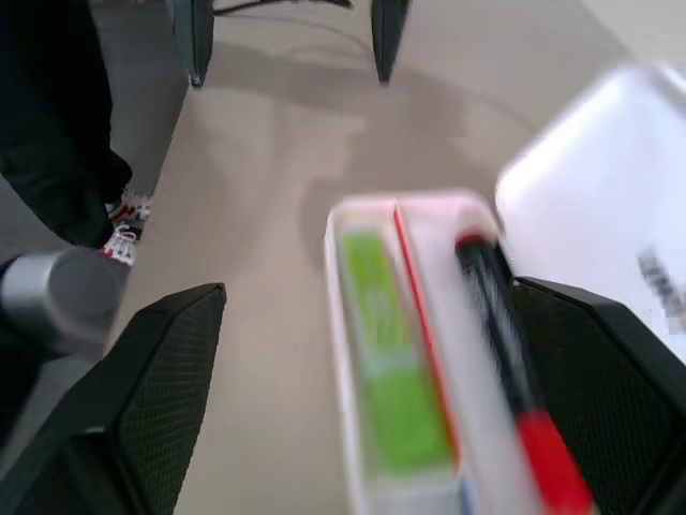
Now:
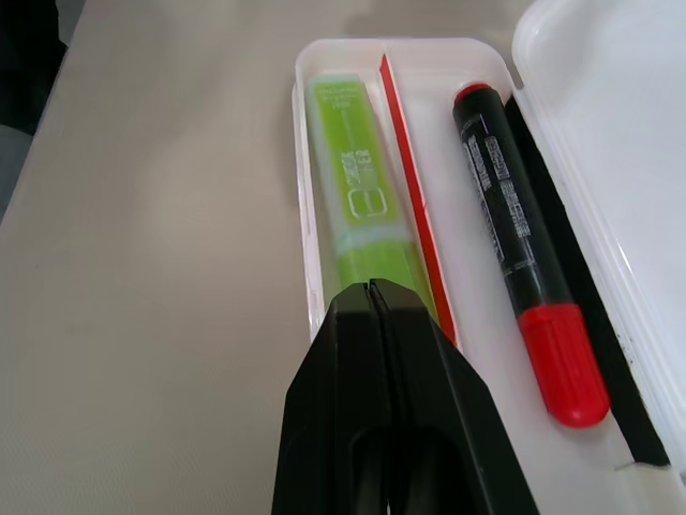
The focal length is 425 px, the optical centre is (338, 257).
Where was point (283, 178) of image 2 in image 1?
[321, 307]
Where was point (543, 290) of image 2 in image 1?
[529, 402]
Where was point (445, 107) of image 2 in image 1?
[447, 244]
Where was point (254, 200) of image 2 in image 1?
[299, 325]
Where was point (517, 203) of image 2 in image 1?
[505, 329]
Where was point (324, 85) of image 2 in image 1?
[350, 239]
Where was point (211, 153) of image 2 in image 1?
[264, 287]
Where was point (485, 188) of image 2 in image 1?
[480, 315]
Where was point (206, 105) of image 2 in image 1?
[259, 247]
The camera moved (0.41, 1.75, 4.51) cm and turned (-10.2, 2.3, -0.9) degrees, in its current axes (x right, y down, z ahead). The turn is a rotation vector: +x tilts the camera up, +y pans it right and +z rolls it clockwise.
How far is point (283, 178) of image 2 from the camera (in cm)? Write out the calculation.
Match in image 1: (321, 307)
Lens distortion: small
With the camera's turn undone = (321, 307) rotated by (10.2, -2.3, 0.9) degrees = (304, 231)
Disparity in y = 231 - 178 = 53 px
Pixels from centre = 231 - 257 = -26 px
Depth = (focal length · move down - pixels from centre · move ahead) / disparity = (425 · 1.75 - (-26) · 4.51) / 53 = (743.75 - (-117.26)) / 53 = 861.01 / 53 = 16.2 cm
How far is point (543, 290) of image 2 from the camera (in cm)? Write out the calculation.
Match in image 1: (529, 402)
Lens distortion: small
With the camera's turn undone = (529, 402) rotated by (10.2, -2.3, 0.9) degrees = (500, 323)
Disparity in x = 500 - 543 = -43 px
Pixels from centre = 500 - 338 = 162 px
Depth = (focal length · move right - pixels from centre · move ahead) / disparity = (425 · 0.41 - 162 · 4.51) / (-43) = (174.25 - 730.62) / (-43) = -556.37 / (-43) = 12.9 cm
